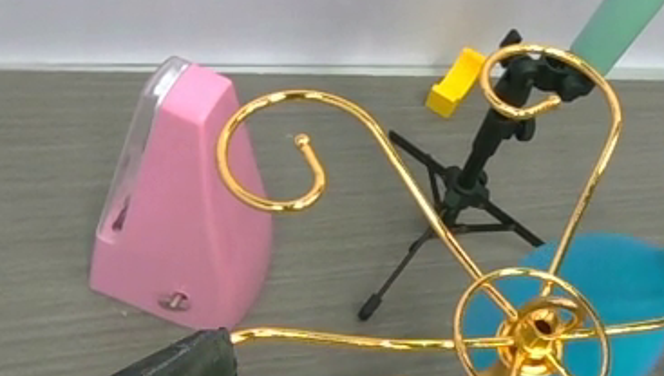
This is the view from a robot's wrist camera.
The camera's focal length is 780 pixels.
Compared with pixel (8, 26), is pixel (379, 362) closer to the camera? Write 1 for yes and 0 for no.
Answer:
1
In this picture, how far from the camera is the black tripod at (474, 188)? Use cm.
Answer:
61.1 centimetres.
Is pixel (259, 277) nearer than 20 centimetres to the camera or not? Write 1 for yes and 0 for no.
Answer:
0
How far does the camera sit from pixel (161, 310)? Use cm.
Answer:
57.5 centimetres.
